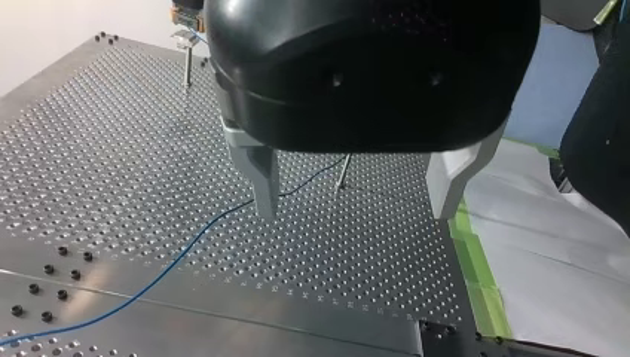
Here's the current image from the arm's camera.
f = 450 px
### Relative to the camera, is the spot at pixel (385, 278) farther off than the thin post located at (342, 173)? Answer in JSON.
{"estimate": false}

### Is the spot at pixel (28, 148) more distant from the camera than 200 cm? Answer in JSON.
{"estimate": false}

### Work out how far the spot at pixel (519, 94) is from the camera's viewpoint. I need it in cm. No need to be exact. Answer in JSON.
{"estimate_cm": 130}

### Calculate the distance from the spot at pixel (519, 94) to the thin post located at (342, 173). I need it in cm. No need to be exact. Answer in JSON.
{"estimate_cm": 79}

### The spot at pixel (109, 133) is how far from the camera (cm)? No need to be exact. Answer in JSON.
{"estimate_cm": 75}

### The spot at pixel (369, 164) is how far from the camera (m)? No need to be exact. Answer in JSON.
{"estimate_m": 0.87}

